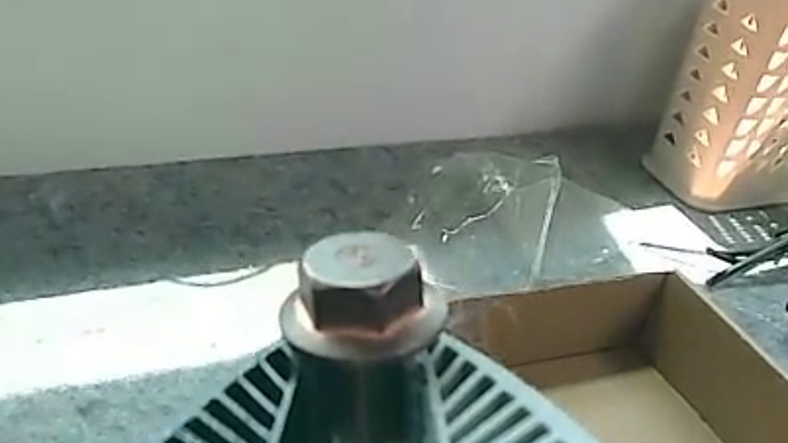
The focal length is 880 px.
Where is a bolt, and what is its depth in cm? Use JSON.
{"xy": [361, 281], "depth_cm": 10.8}
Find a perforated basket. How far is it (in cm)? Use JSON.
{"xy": [787, 65], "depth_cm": 57.1}
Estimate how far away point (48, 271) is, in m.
0.420
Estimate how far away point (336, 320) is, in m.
0.111
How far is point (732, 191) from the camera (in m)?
0.618
